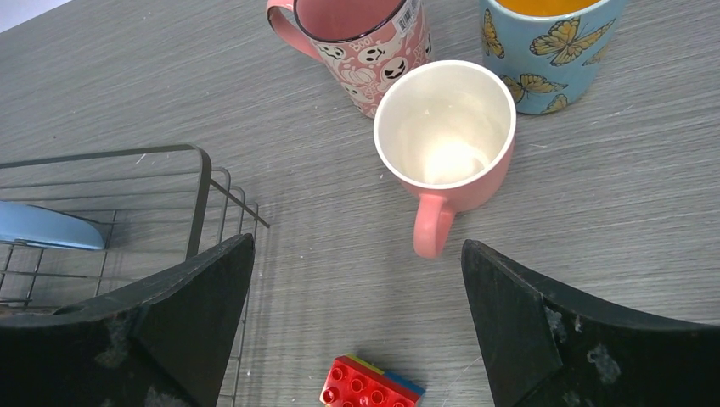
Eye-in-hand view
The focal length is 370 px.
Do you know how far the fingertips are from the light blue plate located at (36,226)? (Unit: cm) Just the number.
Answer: 30.8
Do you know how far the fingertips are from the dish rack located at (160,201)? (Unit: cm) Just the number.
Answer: 34.9
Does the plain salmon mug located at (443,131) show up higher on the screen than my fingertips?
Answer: yes
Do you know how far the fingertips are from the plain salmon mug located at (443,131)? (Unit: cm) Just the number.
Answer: 17.0
